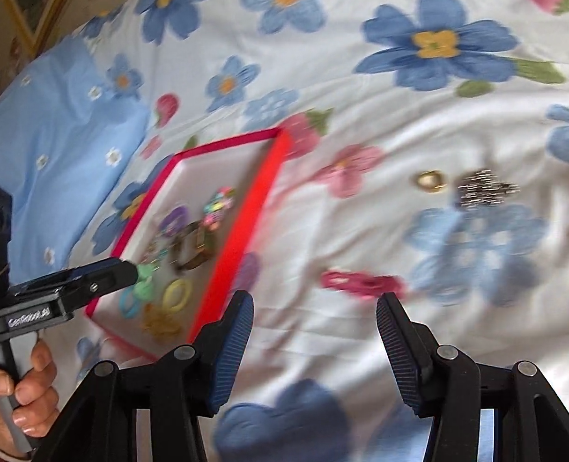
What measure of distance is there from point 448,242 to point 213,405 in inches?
7.50

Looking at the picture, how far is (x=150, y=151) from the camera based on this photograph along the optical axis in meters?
0.656

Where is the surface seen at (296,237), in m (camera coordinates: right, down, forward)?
(0.011, 0.006, 0.260)

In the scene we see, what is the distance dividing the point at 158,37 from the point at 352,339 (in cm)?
75.7

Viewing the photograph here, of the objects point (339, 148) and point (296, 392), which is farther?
point (339, 148)

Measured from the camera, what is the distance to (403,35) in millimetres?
386

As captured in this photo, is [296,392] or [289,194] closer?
[296,392]

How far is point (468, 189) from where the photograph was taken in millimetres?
203

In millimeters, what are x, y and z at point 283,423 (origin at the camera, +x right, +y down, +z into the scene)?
(-4, 120, 150)

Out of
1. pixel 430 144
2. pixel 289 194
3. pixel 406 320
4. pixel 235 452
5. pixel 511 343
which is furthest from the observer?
pixel 289 194

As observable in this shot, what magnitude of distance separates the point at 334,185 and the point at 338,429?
0.729 ft

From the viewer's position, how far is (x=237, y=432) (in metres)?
0.152

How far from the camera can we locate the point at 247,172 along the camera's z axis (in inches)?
13.95

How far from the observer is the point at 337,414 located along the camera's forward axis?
0.141 meters

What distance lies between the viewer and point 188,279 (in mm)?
284

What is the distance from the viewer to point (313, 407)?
15.1cm

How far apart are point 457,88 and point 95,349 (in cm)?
61.3

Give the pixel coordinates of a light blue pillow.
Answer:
(53, 154)
